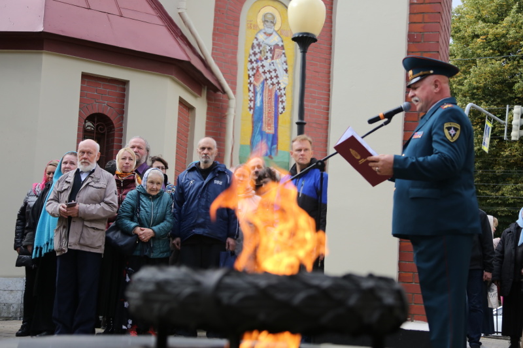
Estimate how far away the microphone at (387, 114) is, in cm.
475.8
